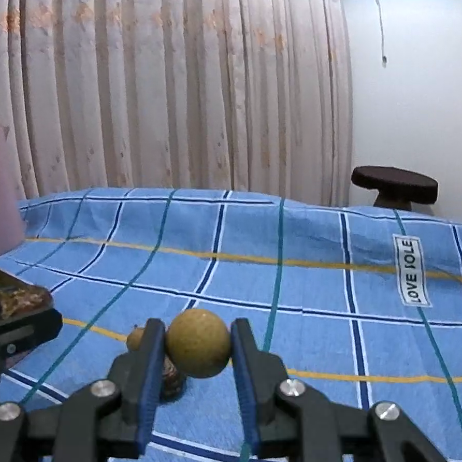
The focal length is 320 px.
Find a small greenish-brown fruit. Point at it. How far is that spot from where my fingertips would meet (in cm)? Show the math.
Where the fingertips would meet: at (196, 336), depth ~ 12.9 cm
Small greenish-brown fruit: at (197, 342), depth ~ 10.6 cm
Ahead = object depth - fingertip depth = 10.6 - 12.9 = -2.3 cm
Right of the fingertips ~ 0.0 cm
Down from the fingertips ~ -0.4 cm
Total distance = sqrt(ahead**2 + right**2 + down**2) = sqrt((-2.3)**2 + 0.0**2 + (-0.4)**2) = 2.3 cm
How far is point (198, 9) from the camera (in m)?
1.146
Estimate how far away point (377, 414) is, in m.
0.061
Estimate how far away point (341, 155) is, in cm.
217.7
